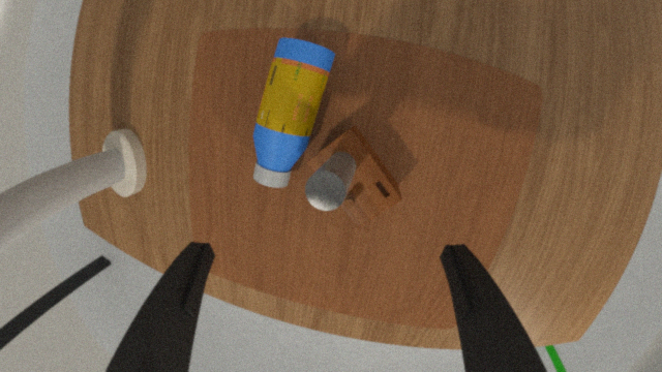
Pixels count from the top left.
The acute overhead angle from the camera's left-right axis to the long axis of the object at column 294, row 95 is 73°.
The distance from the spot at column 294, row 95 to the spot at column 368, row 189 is 8.3 centimetres.
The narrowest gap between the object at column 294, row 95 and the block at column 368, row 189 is 0.7 centimetres.
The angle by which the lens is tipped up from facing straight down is 20°.
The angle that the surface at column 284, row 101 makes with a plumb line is 81°.
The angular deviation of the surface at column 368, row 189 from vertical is 90°.
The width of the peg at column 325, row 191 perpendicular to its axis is 2.0 centimetres.
